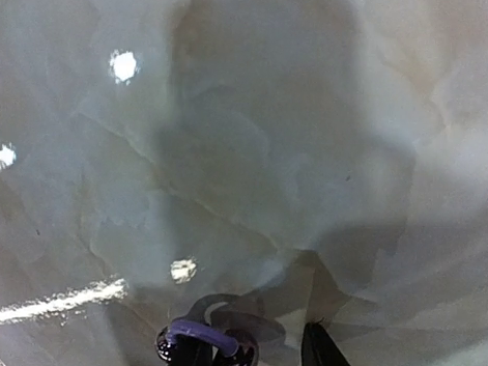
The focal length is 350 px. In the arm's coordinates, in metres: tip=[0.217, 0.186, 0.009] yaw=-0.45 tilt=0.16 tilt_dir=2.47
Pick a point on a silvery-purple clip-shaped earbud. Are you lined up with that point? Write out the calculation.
Silvery-purple clip-shaped earbud: at (237, 357)
Where the gripper would land: (256, 341)
Gap right in the picture: about -0.004 m
Gap up in the picture: about 0.000 m
Picture right, in the arm's axes = (cos(yaw), sin(yaw)) = (cos(-0.45), sin(-0.45)) = (0.900, -0.435)
Picture up, in the arm's axes = (-sin(yaw), cos(yaw)) = (0.435, 0.900)
Move = gap right * picture right + gap up * picture up = -0.004 * (0.900, -0.435) + 0.000 * (0.435, 0.900) = (-0.004, 0.002) m
Goal = tip + move = (0.217, 0.186) + (-0.004, 0.002) = (0.213, 0.188) m
Length of the move = sqrt((-0.004)^2 + 0.002^2) = 0.004 m
Lined up (within 0.02 m)? 0.004 < 0.02, so yes
